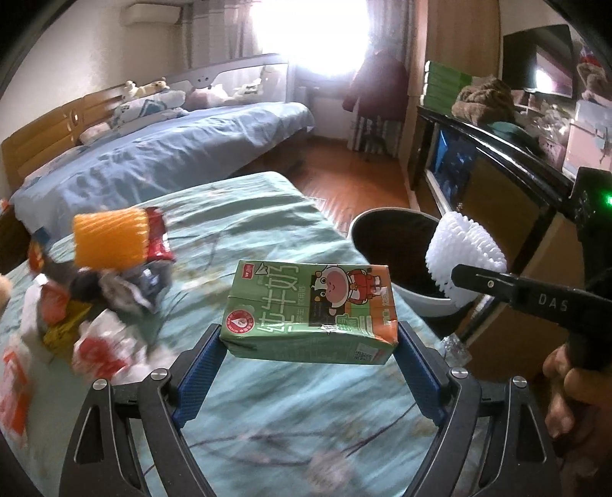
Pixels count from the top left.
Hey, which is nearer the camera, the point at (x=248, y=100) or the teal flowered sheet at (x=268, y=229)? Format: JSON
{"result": "teal flowered sheet at (x=268, y=229)"}

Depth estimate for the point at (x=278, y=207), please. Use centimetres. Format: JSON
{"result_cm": 30.1}

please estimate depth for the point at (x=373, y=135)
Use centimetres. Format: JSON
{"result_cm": 193.8}

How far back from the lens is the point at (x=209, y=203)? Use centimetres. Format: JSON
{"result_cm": 32.9}

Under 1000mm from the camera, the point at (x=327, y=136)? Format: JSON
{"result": false}

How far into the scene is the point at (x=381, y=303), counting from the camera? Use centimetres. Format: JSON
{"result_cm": 10.0}

